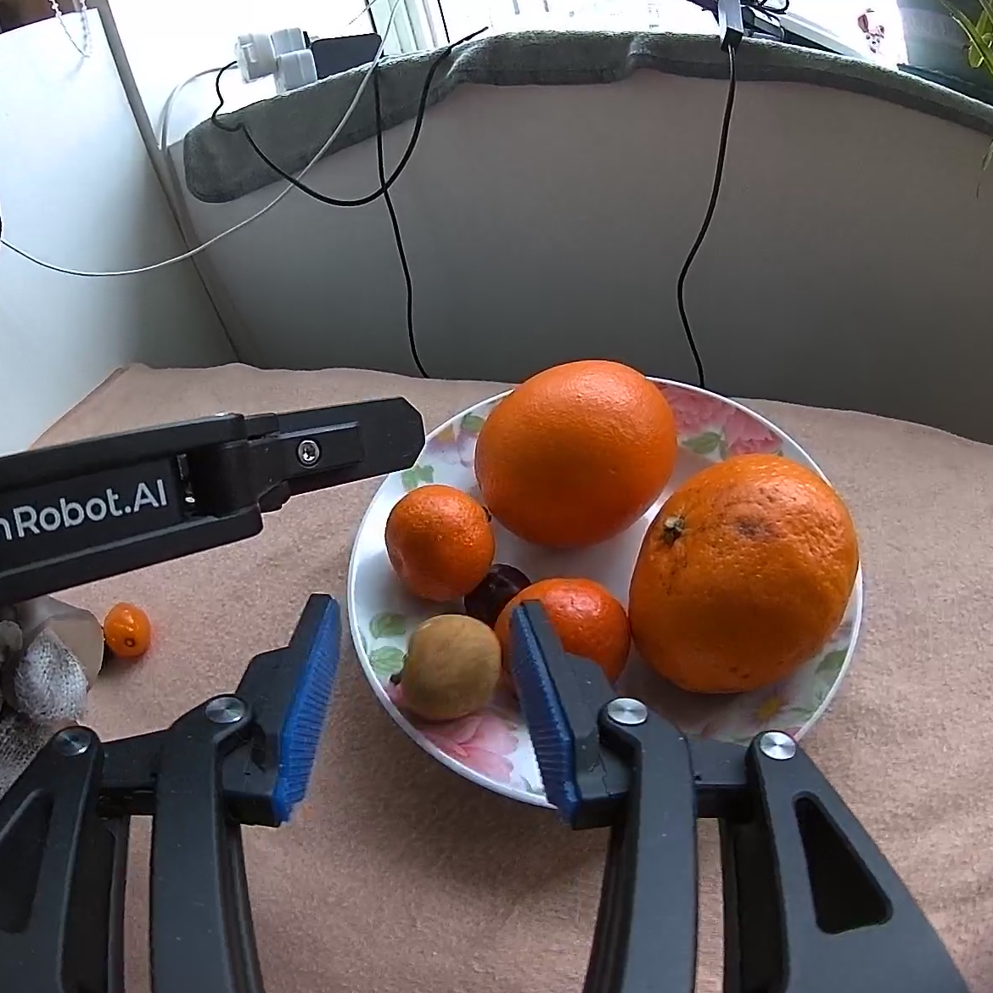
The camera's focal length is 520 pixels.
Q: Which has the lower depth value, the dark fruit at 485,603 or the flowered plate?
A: flowered plate
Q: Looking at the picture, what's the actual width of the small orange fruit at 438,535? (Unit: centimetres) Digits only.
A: 3.4
